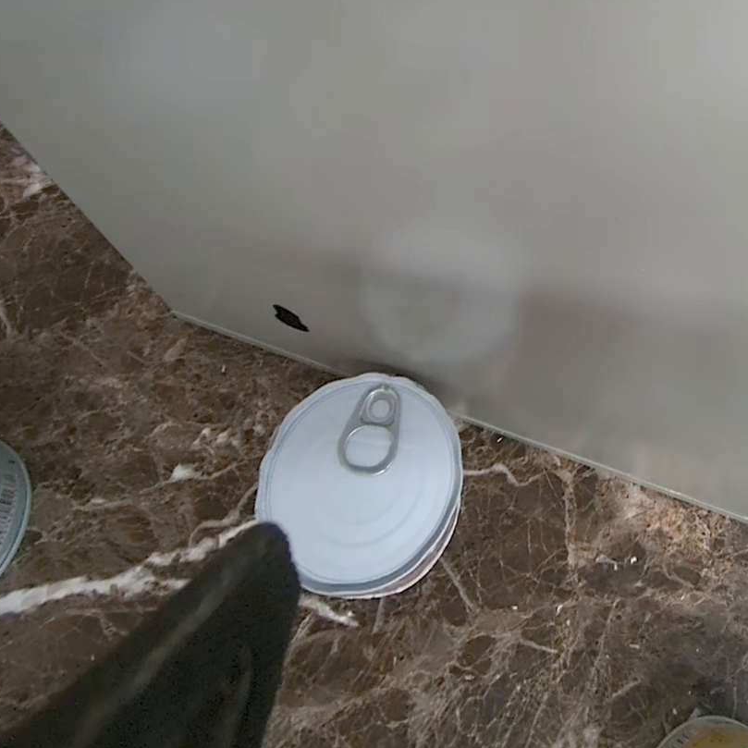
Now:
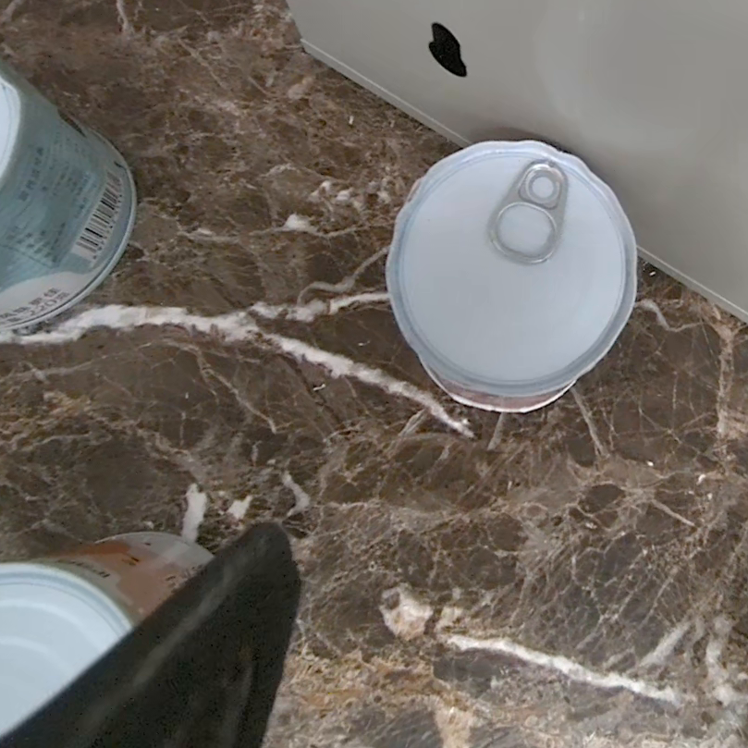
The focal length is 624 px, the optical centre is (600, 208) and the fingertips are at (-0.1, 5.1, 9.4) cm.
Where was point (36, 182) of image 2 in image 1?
out of view
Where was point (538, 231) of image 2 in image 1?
[379, 446]
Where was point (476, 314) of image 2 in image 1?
[335, 527]
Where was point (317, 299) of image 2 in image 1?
[207, 536]
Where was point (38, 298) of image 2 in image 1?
out of view
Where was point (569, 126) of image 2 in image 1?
[398, 354]
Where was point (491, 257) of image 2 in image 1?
[342, 476]
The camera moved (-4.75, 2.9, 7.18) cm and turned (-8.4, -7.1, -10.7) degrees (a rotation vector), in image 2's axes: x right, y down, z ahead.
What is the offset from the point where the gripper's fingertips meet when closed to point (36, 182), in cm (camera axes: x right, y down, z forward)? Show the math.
Same point in image 1: out of view, so can't triangulate
Estimated depth ≈ 18.1 cm
Right of the camera = (x − centre x) × depth / focal length = (36 − 600) × 18.1 / 624 = -16.4 cm
Down from the camera = (y − centre y) × depth / focal length = (182 − 208) × 18.1 / 624 = -0.8 cm
From the fingertips = (right, down, depth) − fingertips = (-16.4, -0.8, 18.1) − (-0.1, 5.1, 9.4) = (-16.3, -5.9, 8.7) cm
Between the fingers? no
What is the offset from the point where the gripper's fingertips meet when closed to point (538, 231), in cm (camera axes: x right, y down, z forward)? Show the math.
Same point in image 1: (379, 446)
Lens distortion: small
Without the rotation = (379, 446) rotated by (8.4, 7.1, 10.7) degrees = (440, 306)
Disparity in x = 440 − 538 = -98 px
Pixels from centre = 440 − 600 = -160 px
Depth = (focal length × move right − pixels from centre × move ahead) / disparity = (624 × (-4.75) − (-160) × 7.18) / (-98) = (-2964 − (-1148.8)) / (-98) = -1815.2 / (-98) = 18.5 cm
Right of the camera = (x − centre x) × depth / focal length = (538 − 600) × 18.5 / 624 = -1.8 cm
Down from the camera = (y − centre y) × depth / focal length = (231 − 208) × 18.5 / 624 = 0.7 cm
From the fingertips = (right, down, depth) − fingertips = (-1.8, 0.7, 18.5) − (-0.1, 5.1, 9.4) = (-1.7, -4.4, 9.1) cm
Between the fingers? no
